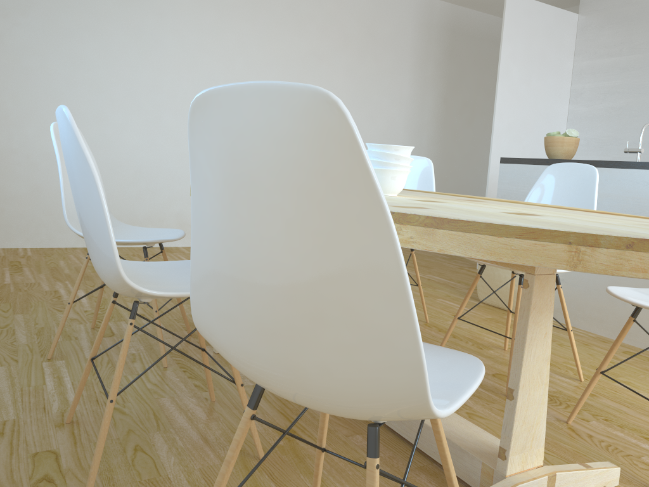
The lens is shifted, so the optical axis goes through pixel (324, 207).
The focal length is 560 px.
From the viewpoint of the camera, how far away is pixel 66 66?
4.36 m

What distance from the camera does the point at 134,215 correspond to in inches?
186

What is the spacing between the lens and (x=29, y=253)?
4117 millimetres

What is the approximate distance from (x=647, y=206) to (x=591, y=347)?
2.54 ft

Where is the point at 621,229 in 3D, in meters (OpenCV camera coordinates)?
(0.55, 0.04, 1.03)

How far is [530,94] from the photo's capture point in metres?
5.04

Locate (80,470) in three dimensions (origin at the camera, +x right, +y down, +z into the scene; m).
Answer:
(-0.61, 0.66, 1.40)

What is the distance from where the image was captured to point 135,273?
1604mm

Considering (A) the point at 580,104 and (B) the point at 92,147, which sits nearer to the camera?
(B) the point at 92,147

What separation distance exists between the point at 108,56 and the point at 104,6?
0.38m

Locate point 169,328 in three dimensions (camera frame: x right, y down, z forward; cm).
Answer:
(-72, 56, 260)

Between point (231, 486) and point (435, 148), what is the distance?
210 inches

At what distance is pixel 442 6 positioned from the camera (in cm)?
616

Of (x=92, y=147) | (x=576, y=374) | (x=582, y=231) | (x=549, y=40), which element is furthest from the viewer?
(x=549, y=40)

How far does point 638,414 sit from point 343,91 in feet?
13.8

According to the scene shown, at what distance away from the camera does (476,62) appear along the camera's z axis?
6.49 meters

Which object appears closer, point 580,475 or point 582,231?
point 582,231

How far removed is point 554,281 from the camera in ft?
4.46

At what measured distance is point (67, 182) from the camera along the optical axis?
218cm

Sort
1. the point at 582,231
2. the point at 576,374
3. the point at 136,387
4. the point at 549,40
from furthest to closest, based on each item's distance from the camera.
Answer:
the point at 549,40 → the point at 576,374 → the point at 136,387 → the point at 582,231

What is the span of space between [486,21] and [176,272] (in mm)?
5855

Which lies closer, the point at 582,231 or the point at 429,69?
the point at 582,231

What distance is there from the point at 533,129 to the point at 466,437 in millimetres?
4116
